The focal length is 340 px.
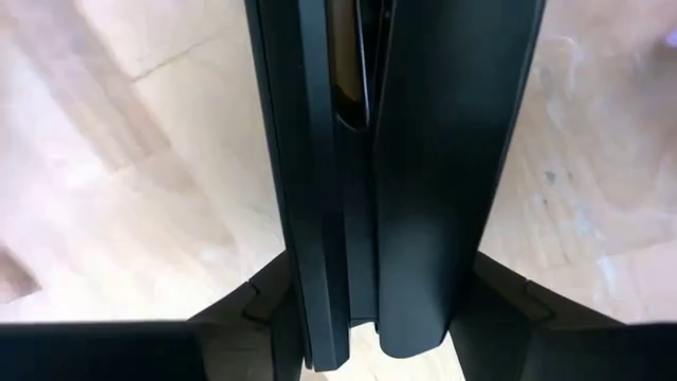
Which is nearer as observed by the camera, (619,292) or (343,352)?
(343,352)

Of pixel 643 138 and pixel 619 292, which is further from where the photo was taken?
pixel 619 292

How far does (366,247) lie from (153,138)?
8.4 centimetres

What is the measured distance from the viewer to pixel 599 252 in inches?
4.39

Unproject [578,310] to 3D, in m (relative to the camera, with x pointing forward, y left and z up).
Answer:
(0.061, -0.043, -0.021)

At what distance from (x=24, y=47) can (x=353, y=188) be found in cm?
11.5

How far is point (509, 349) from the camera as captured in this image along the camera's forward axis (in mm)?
65

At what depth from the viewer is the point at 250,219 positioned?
12.3cm

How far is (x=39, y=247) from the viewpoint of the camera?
14.2cm

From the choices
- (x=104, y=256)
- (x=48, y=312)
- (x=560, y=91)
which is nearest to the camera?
(x=560, y=91)

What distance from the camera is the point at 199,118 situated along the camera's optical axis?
0.107 meters

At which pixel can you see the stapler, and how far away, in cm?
[391, 159], 5.8 cm

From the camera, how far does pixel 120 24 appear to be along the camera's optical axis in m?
0.097

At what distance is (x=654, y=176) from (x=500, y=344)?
0.076m

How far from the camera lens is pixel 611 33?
8.4 cm

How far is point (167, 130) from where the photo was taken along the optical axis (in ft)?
0.363

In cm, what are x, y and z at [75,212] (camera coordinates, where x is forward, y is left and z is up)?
(13.1, 10.2, -0.8)
